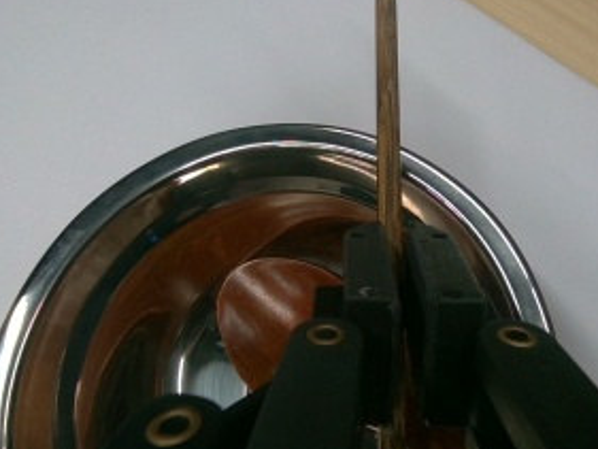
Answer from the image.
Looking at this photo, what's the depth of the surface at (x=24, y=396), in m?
That's 0.120 m.
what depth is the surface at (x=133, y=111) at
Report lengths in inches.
Its depth is about 8.6 in.
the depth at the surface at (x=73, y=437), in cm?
Maybe 12.5 cm.
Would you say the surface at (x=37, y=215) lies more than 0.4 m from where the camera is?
no
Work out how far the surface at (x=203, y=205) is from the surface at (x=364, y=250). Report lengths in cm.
About 7.1 cm, straight-line.
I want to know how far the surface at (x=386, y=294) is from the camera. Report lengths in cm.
I'd estimate 7.5 cm.
